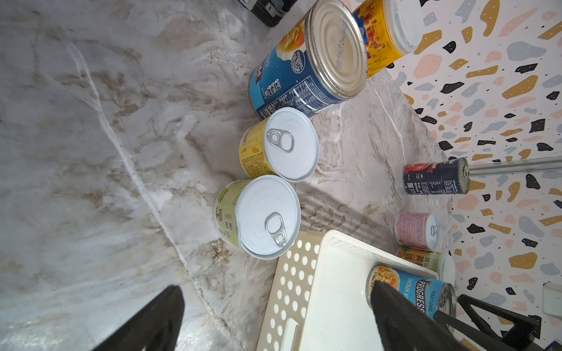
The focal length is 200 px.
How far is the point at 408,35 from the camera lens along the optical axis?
19.3 centimetres

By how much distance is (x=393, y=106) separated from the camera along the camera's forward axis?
0.477 m

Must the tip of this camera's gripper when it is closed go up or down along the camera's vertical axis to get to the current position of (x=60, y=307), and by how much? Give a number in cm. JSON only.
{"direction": "down", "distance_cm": 3.8}

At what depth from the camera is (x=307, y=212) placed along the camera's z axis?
0.979 ft

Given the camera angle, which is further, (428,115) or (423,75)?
(428,115)

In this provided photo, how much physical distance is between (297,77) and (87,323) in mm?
261

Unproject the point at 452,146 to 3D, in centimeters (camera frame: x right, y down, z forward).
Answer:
(59.5, -11.6, 67.1)

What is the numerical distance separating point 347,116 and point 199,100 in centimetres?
26.7

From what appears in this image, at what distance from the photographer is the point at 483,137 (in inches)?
23.72

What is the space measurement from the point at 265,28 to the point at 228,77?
0.316 feet

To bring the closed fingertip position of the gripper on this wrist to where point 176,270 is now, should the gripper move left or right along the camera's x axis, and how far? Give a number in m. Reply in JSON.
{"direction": "left", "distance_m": 0.100}

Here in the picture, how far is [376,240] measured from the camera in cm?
40.4

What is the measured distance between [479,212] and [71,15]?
1048 mm

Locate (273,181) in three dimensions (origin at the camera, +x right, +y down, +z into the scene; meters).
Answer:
(-0.004, -0.001, 0.191)

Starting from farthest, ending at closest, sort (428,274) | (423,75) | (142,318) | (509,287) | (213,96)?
(509,287)
(423,75)
(428,274)
(213,96)
(142,318)

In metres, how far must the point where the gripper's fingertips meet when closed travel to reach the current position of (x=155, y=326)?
0.051

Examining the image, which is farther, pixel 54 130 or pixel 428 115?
pixel 428 115

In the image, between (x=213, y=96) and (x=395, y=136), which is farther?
(x=395, y=136)

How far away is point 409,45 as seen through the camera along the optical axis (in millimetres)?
198

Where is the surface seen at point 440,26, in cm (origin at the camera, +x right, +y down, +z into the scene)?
(32.1, -29.0, 39.0)

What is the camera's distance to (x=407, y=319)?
70mm

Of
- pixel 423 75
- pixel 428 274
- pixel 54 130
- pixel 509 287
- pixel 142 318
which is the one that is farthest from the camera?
pixel 509 287

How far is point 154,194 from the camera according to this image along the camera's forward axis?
0.187 metres

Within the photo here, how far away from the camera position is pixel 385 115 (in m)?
0.451

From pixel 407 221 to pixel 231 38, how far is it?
1.512 feet

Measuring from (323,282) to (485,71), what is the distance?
0.559m

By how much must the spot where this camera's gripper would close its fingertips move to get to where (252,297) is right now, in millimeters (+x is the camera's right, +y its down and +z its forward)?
(-30, 79, 144)
